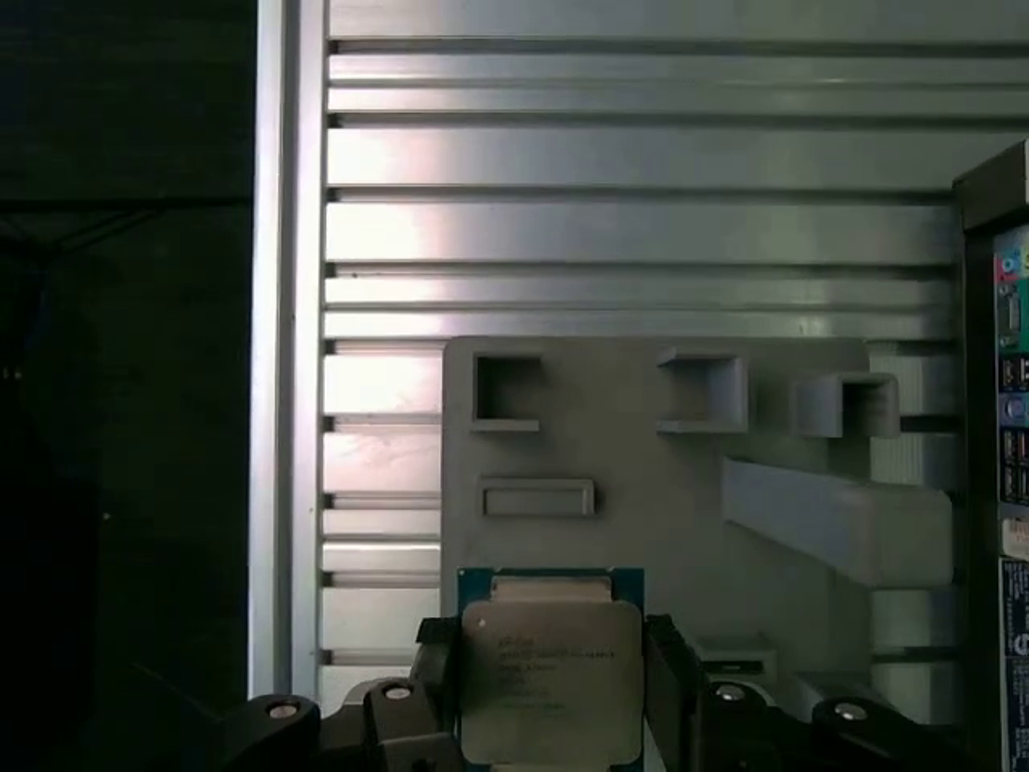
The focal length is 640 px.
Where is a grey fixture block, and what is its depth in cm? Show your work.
Position in the image: (833, 406)
Opposite edges: (791, 406), (897, 403)
Apparent size = sqrt((897 - 791)**2 + (406 - 403)**2) = 106 px
True size ~ 4.8 cm
Distance = focal length * true size / apparent size = 640 * 4.8 / 106 = 29.0 cm
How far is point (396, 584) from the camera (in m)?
0.33
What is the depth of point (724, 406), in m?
0.30
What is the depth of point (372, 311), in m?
0.33
